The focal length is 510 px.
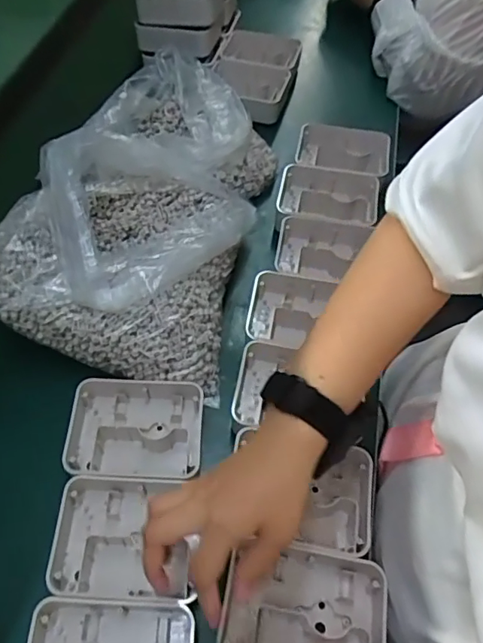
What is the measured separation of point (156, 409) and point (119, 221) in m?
0.246

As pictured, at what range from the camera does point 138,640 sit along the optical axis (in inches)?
16.06

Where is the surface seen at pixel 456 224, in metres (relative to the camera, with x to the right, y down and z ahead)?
(0.126, -0.058, 0.314)

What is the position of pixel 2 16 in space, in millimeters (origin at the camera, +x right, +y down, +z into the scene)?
(-518, -658, 1067)

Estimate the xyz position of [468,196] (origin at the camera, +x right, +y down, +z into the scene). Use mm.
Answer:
(126, -70, 297)

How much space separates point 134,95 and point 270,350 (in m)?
0.441

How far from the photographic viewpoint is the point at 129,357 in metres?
0.518

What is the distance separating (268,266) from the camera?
0.678 m

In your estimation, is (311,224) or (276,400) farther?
(311,224)

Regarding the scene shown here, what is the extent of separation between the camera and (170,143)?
0.639 metres

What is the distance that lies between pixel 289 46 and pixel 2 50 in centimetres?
66.3

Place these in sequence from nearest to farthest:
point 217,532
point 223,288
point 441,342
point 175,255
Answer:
1. point 217,532
2. point 441,342
3. point 175,255
4. point 223,288

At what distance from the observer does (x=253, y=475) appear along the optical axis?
1.101 feet

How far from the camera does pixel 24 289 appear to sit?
482 mm

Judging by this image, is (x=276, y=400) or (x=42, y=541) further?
(x=42, y=541)

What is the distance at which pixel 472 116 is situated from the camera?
31.1cm

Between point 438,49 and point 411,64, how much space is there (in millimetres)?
45

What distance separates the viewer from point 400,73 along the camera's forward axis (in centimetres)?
84.5

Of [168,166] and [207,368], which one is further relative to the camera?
[168,166]

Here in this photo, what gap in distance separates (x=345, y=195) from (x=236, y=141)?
0.563 feet

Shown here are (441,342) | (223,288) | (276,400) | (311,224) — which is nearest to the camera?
(276,400)

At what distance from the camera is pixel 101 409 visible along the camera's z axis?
524 millimetres

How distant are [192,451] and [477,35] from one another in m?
0.709
